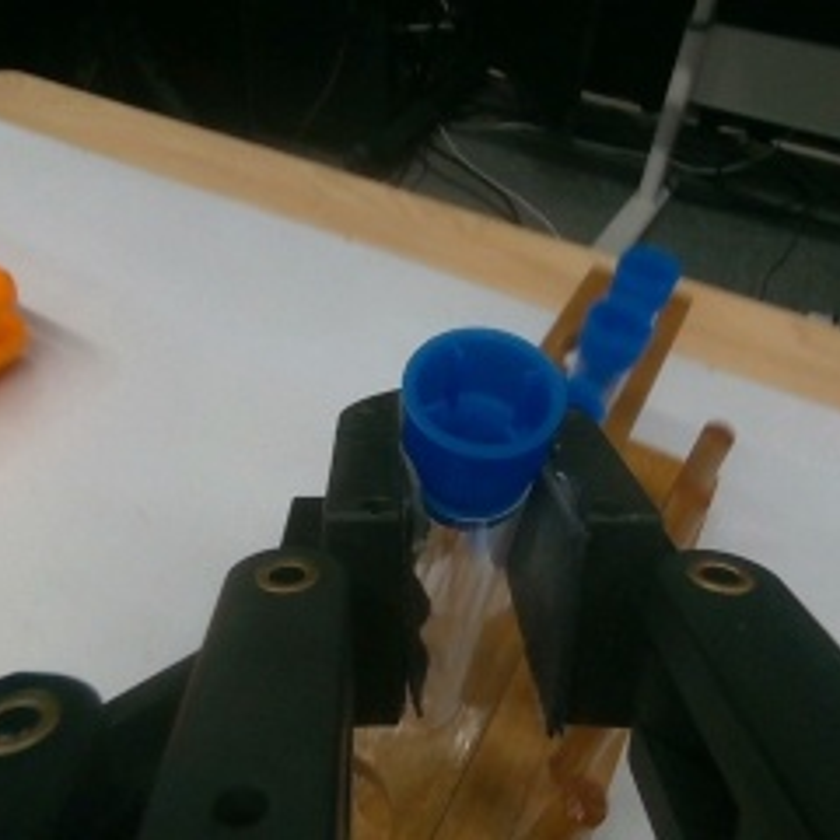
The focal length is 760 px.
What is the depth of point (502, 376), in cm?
8.7
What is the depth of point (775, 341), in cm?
40.5
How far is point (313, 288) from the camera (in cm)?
38.9
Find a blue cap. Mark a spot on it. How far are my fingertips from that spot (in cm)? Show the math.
Where the fingertips would meet: pixel (443, 463), depth ≈ 11.2 cm
Blue cap: pixel (484, 386), depth ≈ 8.8 cm
Forward = object depth − fingertip depth = 8.8 − 11.2 = -2.4 cm
Right of the fingertips ≈ 0.3 cm
Down from the fingertips ≈ -1.0 cm
Straight-line distance = √(forward² + right² + down²) = √((-2.4)² + 0.3² + (-1.0)²) = 2.6 cm
